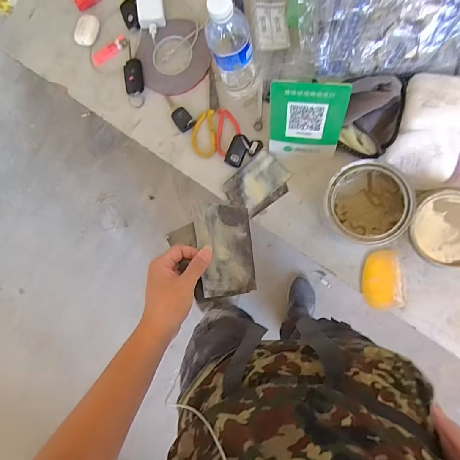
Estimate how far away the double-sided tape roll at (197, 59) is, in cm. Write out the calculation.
Opposite edges: (173, 18), (173, 95)
Physical size ≈ 15.2 cm
Size in pixels = 95 - 18 = 77 px
Focal length ≈ 340 px
Depth = focal length × physical size / size in pixels = 340 × 15.2 / 77 = 67.1 cm
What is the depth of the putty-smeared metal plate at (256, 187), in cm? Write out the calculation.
Opposite edges: (229, 204), (280, 161)
Physical size ≈ 12.2 cm
Size in pixels = √((280 - 229)² + (204 - 161)²) = 67 px
Depth = focal length × physical size / size in pixels = 340 × 12.2 / 67 = 61.9 cm
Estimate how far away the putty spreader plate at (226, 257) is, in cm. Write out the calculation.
Opposite edges: (219, 203), (230, 297)
Physical size ≈ 12.9 cm
Size in pixels = √((230 - 219)² + (297 - 203)²) = 95 px
Depth = focal length × physical size / size in pixels = 340 × 12.9 / 95 = 46.2 cm
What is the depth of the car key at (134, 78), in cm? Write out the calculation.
Opposite edges: (128, 40), (136, 107)
Physical size ≈ 13.6 cm
Size in pixels = √((136 - 128)² + (107 - 40)²) = 67 px
Depth = focal length × physical size / size in pixels = 340 × 13.6 / 67 = 69.0 cm
